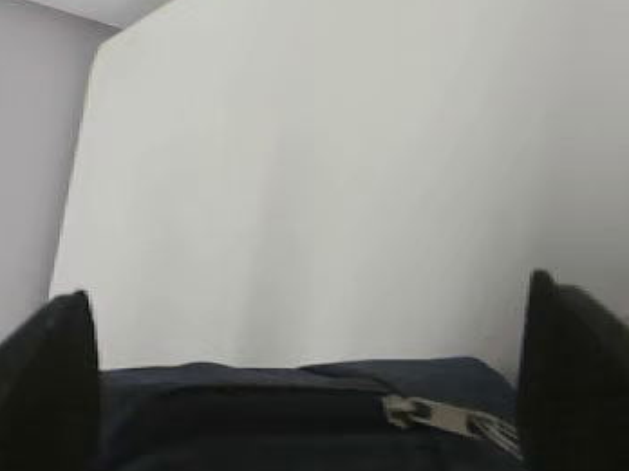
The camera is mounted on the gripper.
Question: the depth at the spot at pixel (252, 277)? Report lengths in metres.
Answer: 0.463 metres

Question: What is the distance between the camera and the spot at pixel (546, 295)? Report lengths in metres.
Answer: 0.116 metres

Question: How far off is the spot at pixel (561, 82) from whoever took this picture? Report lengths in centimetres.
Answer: 28.4 centimetres

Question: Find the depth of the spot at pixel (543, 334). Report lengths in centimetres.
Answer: 11.2 centimetres

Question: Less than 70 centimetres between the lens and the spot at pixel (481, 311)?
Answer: yes

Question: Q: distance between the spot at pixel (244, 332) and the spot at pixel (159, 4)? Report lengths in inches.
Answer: 13.2 inches

